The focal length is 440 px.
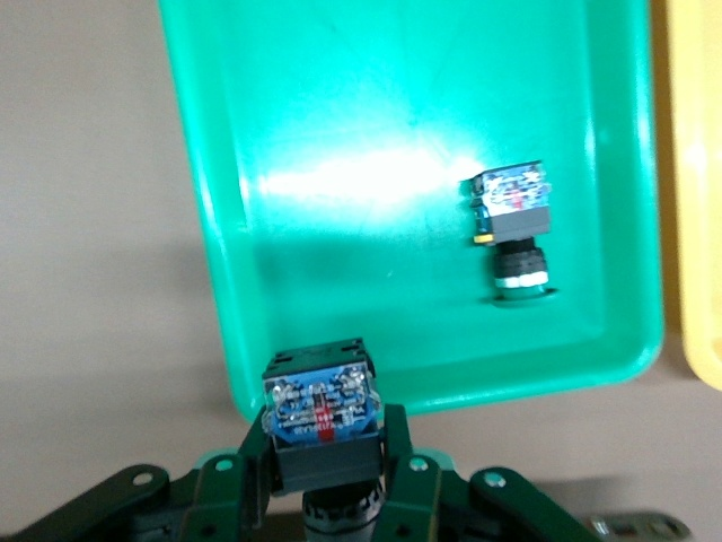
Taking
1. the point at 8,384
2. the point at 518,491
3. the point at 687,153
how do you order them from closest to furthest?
the point at 518,491
the point at 687,153
the point at 8,384

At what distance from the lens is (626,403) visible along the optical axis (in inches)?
11.20

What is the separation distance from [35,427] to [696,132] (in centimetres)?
42.8

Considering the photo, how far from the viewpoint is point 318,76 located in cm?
25.2

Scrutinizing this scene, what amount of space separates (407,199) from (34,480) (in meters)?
0.296

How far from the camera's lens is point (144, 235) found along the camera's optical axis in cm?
26.0

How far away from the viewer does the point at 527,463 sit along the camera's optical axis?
0.943 feet

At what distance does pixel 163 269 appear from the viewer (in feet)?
0.862

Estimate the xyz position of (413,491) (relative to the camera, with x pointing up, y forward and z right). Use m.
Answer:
(-0.053, 0.105, 0.012)

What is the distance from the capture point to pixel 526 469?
28.8 centimetres

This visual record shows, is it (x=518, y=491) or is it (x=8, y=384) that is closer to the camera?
(x=518, y=491)

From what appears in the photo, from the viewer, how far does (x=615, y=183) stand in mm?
256

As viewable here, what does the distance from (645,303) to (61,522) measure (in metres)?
0.284

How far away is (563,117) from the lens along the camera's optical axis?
0.851ft

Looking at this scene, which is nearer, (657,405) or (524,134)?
(524,134)

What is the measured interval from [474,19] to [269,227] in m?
0.170

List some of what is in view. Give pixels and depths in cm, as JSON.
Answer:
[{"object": "green button", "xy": [323, 422], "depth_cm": 13.2}]

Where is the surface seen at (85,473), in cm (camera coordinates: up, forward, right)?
(-12.9, 27.8, -17.9)
